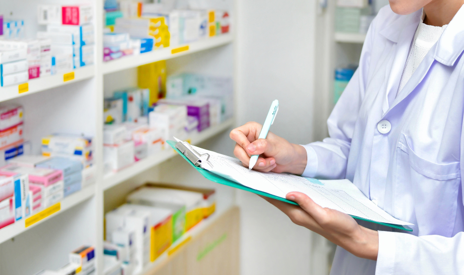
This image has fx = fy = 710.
Relative to the camera, the printed form at (x=299, y=184) sits at a depth of 96.2 centimetres.
distance from the spot at (x=344, y=138) to the spot at (x=319, y=162) is roughly 8.8 centimetres
From where the picture was taken, the spot at (x=29, y=50) is about 109.3 centimetres away.
The spot at (x=344, y=138) is at a depth of 113.4 centimetres.
From where the picture was taken, the spot at (x=416, y=192) is about 93.3 centimetres away.
Comparing how far the spot at (x=319, y=162) and the teal clipboard at (x=255, y=191) are from the camera, the nearer is the teal clipboard at (x=255, y=191).
